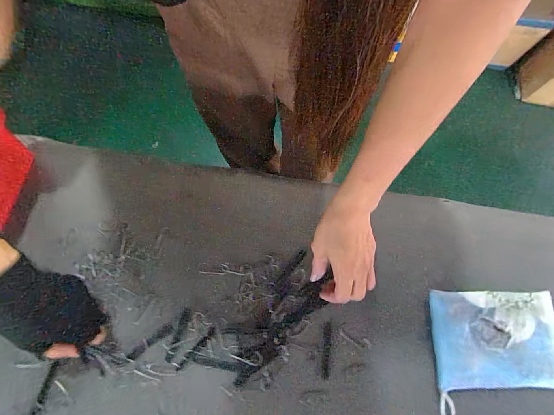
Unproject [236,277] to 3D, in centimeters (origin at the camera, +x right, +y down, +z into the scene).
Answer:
(-5.7, 9.8, 41.6)

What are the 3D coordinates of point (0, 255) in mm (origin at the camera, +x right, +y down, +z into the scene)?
(-266, 47, 285)

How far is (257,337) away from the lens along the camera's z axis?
1.284ft

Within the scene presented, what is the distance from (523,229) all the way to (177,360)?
0.531 metres

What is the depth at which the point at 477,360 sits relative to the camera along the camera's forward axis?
36.6 cm

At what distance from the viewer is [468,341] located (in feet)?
1.221

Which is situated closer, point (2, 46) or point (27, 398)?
point (2, 46)

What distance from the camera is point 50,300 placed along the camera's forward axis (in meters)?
0.331

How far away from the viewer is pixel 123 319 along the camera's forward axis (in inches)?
15.57

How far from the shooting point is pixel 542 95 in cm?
119.4

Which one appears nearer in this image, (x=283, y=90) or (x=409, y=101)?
(x=409, y=101)

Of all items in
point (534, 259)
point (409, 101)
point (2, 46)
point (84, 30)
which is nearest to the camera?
point (409, 101)

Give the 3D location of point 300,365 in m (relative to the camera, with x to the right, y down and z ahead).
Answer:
(0.030, 0.206, 0.386)

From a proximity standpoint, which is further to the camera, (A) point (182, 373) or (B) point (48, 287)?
(A) point (182, 373)

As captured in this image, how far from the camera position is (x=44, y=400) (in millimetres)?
367

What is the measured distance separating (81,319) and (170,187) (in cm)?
19.5

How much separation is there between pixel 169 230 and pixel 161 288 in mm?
81

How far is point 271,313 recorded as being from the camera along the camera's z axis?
401 mm

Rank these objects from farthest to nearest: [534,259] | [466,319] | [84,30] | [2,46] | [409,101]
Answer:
1. [534,259]
2. [466,319]
3. [84,30]
4. [2,46]
5. [409,101]

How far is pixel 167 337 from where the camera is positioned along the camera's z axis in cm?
38.9

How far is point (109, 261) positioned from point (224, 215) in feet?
0.561

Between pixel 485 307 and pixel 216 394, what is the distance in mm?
364

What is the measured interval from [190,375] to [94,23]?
0.439 metres
